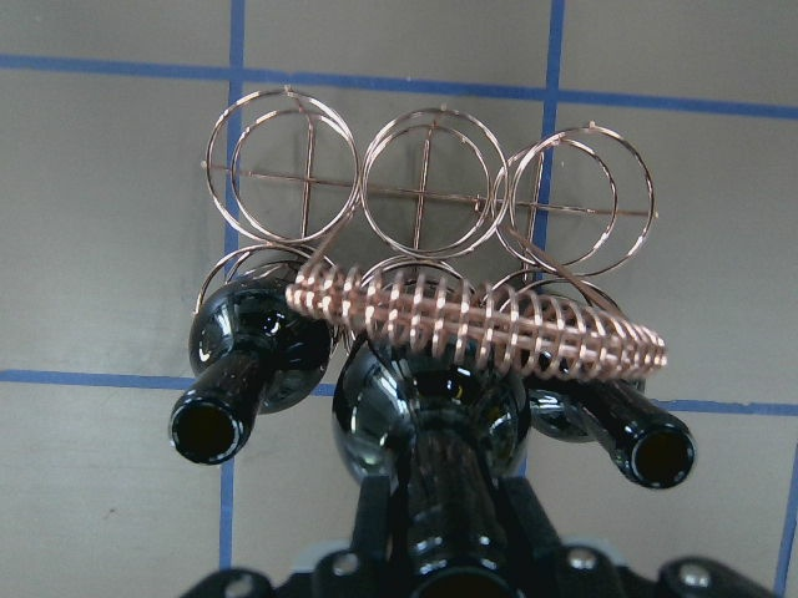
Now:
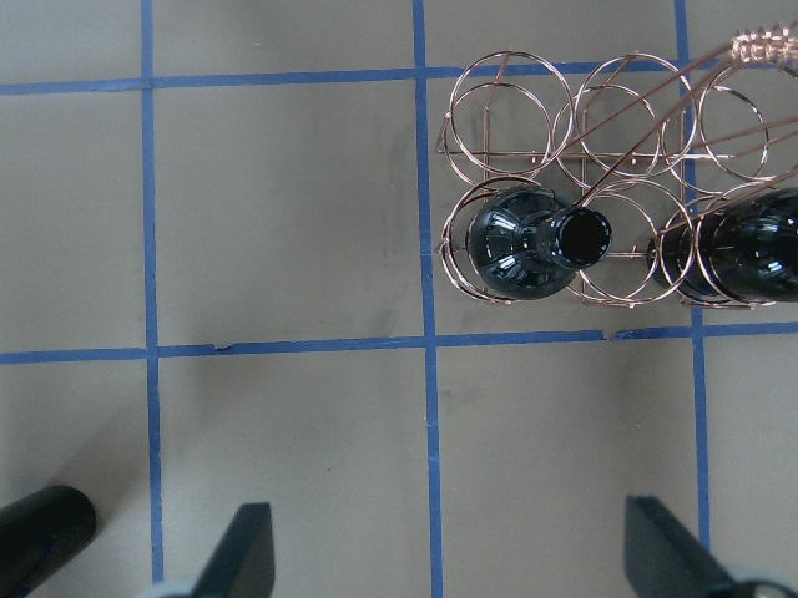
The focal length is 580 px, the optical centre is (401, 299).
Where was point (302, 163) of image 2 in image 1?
[89, 171]
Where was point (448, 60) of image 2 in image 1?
[272, 61]
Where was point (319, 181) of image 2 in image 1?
[109, 194]
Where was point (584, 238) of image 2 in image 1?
[209, 433]
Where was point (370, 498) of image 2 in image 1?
[156, 544]
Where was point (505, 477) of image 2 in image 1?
[303, 534]
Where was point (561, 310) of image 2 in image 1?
hidden
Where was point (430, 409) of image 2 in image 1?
hidden
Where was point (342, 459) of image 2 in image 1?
[126, 502]
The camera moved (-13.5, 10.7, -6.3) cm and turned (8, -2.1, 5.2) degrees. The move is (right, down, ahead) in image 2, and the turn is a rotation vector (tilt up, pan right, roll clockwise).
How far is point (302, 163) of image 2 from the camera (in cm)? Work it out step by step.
Match in image 1: (89, 171)
Lens distortion: small
Corrected for the turn = (89, 171) rotated by (-8, 2.1, -5.2) degrees = (115, 282)
Parallax in x = 115 - 302 = -187 px
Pixels from centre = 115 - 401 = -286 px
Depth = (focal length * move right - pixels from centre * move ahead) / parallax = (580 * (-13.5) - (-286) * (-6.3)) / (-187) = (-7830 - 1801.8) / (-187) = -9631.8 / (-187) = 51.5 cm
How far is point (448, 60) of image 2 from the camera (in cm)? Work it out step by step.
Match in image 1: (272, 61)
Lens distortion: small
Corrected for the turn = (272, 61) rotated by (-8, 2.1, -5.2) degrees = (283, 163)
Parallax in x = 283 - 448 = -165 px
Pixels from centre = 283 - 401 = -118 px
Depth = (focal length * move right - pixels from centre * move ahead) / parallax = (580 * (-13.5) - (-118) * (-6.3)) / (-165) = (-7830 - 743.4) / (-165) = -8573.4 / (-165) = 52.0 cm
